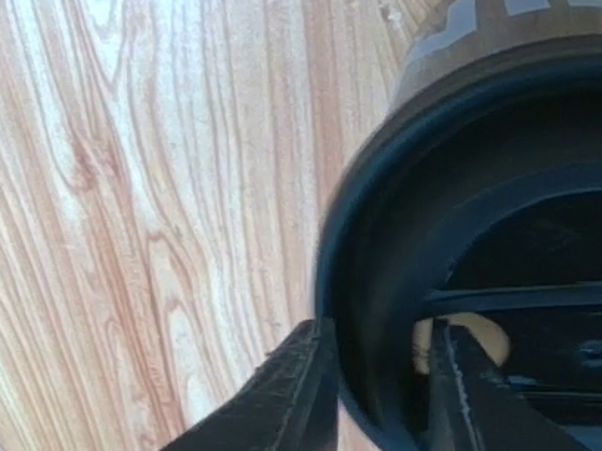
farther object (the spot at pixel (188, 84) | the spot at pixel (366, 348)) = The spot at pixel (188, 84).
larger camera distance the spot at pixel (36, 195) or the spot at pixel (526, 112) = The spot at pixel (36, 195).
lens-to-spot at pixel (211, 27) distance = 9.4 in.
sensor-to-spot at pixel (36, 24) distance = 9.7 in.
the spot at pixel (186, 111) distance from lens = 10.0 in.
